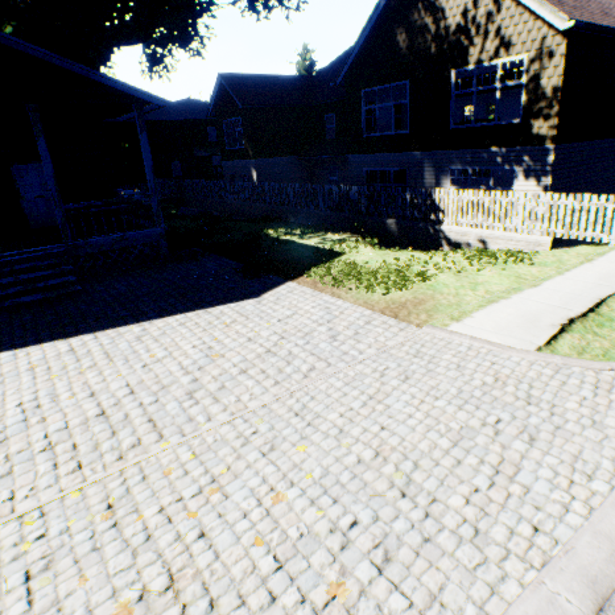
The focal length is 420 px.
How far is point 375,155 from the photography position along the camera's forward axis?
20015mm

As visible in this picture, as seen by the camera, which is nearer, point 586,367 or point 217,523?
point 217,523

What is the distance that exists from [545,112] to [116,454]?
50.9 ft

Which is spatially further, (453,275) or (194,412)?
(453,275)

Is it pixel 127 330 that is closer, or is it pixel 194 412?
pixel 194 412

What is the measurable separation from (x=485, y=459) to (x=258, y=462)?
2242 mm

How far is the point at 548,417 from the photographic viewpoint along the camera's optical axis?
465cm

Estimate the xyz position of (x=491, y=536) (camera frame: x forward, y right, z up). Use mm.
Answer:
(3375, 1452, -1804)

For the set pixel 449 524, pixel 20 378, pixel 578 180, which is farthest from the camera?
pixel 578 180

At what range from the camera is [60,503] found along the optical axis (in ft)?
13.4

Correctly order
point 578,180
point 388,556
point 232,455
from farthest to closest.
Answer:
point 578,180 → point 232,455 → point 388,556

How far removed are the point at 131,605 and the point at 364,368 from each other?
3.82 meters

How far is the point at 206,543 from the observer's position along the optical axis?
3.48 m

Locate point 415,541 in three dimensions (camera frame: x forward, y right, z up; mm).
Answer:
(3362, 844, -1837)

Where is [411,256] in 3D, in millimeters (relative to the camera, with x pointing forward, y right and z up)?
(11499, 2827, 1393)

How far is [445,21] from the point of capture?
50.7 feet

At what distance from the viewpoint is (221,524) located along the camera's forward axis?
365 centimetres

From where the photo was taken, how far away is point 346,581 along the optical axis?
3095 mm

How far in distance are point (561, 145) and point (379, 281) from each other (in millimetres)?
9581

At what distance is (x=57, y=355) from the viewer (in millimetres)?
7227

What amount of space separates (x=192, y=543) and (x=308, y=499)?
1021 millimetres

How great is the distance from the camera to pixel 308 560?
3257 millimetres

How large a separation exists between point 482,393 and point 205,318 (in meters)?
5.28
